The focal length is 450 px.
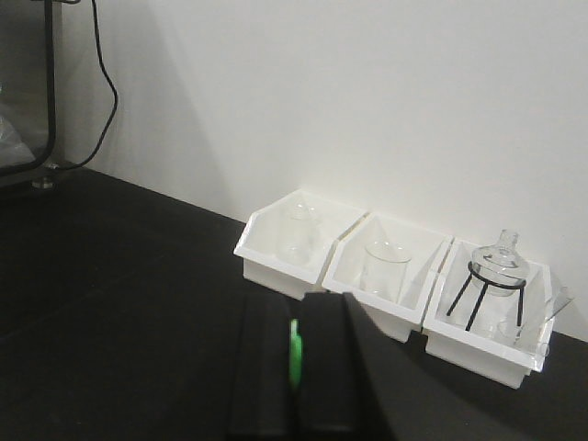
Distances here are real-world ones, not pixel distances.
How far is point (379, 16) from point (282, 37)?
7.50 inches

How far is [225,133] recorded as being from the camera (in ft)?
3.241

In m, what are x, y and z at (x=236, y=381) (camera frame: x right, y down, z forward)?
(-0.011, 0.034, 0.087)

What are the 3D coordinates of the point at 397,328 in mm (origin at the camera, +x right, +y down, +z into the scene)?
(157, 185, 684)

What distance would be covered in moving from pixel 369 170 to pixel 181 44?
19.21 inches

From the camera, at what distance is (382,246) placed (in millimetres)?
773

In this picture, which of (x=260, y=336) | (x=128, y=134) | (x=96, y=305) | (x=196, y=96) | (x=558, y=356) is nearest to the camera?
(x=260, y=336)

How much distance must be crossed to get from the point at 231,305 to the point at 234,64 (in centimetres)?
50.1

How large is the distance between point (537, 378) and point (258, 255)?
452mm

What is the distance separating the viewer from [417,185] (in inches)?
32.96

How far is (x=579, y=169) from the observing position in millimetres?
721

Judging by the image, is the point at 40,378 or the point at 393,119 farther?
the point at 393,119

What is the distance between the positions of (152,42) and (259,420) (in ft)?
3.473

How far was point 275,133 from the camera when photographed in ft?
3.070

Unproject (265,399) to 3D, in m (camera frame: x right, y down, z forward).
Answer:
(-0.005, 0.035, 0.083)

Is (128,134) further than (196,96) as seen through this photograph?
Yes

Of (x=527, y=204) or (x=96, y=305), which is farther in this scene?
(x=527, y=204)

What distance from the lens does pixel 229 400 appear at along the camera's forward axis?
3.19 inches

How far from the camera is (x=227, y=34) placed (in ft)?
3.040

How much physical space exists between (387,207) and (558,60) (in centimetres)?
36.2

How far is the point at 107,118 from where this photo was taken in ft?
3.672

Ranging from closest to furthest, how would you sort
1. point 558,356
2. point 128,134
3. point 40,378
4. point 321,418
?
point 321,418 < point 40,378 < point 558,356 < point 128,134

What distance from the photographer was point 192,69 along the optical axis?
0.982 metres
